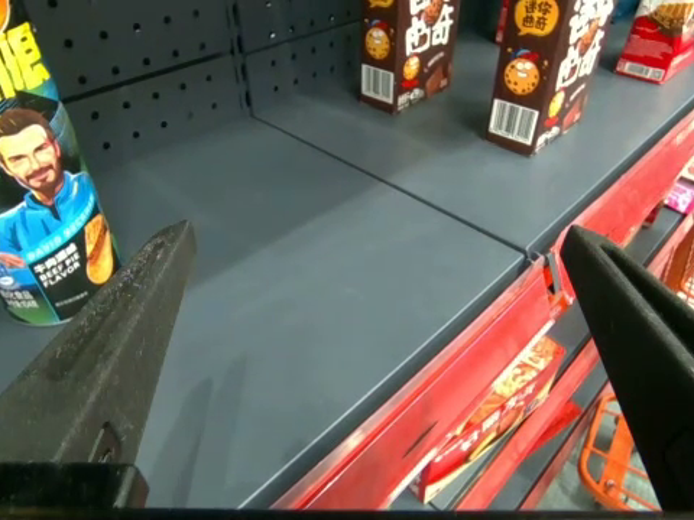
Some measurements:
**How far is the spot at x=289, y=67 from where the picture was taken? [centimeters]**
45.3

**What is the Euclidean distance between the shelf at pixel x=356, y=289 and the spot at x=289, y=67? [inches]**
11.5

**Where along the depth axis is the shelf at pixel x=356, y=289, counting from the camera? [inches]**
9.9

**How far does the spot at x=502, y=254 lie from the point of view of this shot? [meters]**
0.276

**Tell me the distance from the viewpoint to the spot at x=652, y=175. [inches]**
14.5

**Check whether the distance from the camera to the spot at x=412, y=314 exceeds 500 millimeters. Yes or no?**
no

